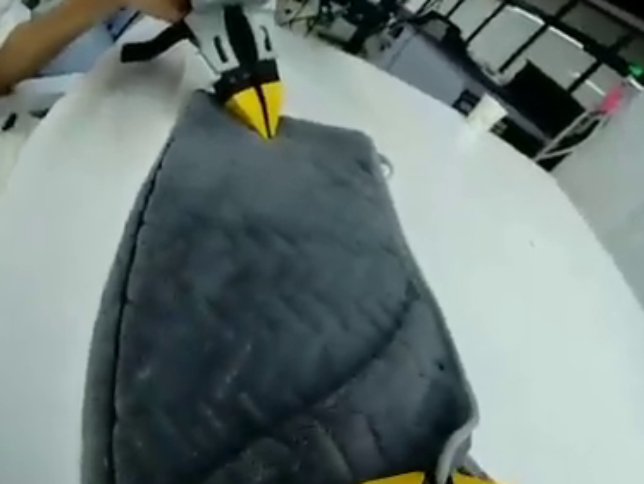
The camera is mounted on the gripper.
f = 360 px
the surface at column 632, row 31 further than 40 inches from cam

yes

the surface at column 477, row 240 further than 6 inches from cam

yes

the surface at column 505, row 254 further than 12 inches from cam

yes

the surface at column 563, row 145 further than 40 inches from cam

yes

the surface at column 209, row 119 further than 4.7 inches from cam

yes

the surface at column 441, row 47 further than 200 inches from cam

no

